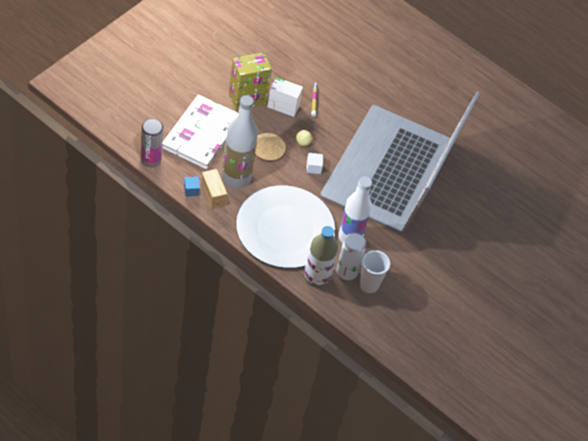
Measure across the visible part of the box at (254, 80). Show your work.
Physical size ≈ 11.1 cm
Opposite edges: (230, 85), (270, 77)
Size in the image = √((270 − 230)² + (85 − 77)²) = 41 px
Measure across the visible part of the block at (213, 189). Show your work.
Physical size ≈ 9.1 cm
Opposite edges: (207, 172), (220, 206)
Size in the image = √((220 − 207)² + (206 − 172)²) = 36 px
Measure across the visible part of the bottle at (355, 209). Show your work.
Physical size ≈ 5.7 cm
Opposite edges: (345, 207), (368, 213)
Size in the image = √((368 − 345)² + (213 − 207)²) = 24 px
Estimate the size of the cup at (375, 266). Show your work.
Physical size ≈ 10.3 cm
Opposite edges: (372, 292), (377, 251)
Size in the image = √((377 − 372)² + (292 − 251)²) = 41 px
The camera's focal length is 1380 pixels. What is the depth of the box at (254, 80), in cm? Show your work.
Depth = focal length × physical size ÷ size in the image = 1380 × 11.1 ÷ 41 = 373.6 cm
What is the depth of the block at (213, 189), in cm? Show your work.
Depth = focal length × physical size ÷ size in the image = 1380 × 9.1 ÷ 36 = 348.8 cm
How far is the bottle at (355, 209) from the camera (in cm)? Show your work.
Depth = focal length × physical size ÷ size in the image = 1380 × 5.7 ÷ 24 = 327.8 cm
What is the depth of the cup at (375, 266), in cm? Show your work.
Depth = focal length × physical size ÷ size in the image = 1380 × 10.3 ÷ 41 = 346.7 cm
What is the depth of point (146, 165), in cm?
346.2
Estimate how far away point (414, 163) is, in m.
3.556
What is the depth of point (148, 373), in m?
3.278
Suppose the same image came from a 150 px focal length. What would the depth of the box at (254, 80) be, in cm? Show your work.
Depth = focal length × physical size ÷ size in the image = 150 × 11.1 ÷ 41 = 40.6 cm
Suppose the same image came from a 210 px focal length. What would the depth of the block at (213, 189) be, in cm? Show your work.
Depth = focal length × physical size ÷ size in the image = 210 × 9.1 ÷ 36 = 53.1 cm
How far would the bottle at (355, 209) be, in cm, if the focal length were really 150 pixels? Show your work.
Depth = focal length × physical size ÷ size in the image = 150 × 5.7 ÷ 24 = 35.6 cm
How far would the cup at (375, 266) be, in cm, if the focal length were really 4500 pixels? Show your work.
Depth = focal length × physical size ÷ size in the image = 4500 × 10.3 ÷ 41 = 1130.5 cm
